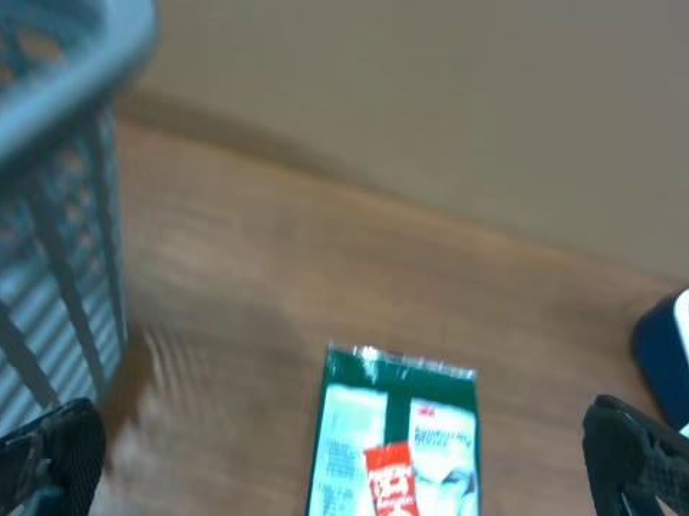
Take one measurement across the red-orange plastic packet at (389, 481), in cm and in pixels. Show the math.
True span ≈ 2.8 cm
Edge pixels: (371, 484), (412, 478)
Apparent span = √((412 - 371)² + (484 - 478)²) = 41 px
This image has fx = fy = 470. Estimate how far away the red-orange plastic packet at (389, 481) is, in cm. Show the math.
Depth = focal length · true span / apparent span = 470 · 2.8 / 41 = 32.1 cm
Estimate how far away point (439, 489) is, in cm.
34.6
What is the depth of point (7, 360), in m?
0.220
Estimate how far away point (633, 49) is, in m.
0.387
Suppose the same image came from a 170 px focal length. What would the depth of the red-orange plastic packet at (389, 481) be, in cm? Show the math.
Depth = focal length · true span / apparent span = 170 · 2.8 / 41 = 11.6 cm
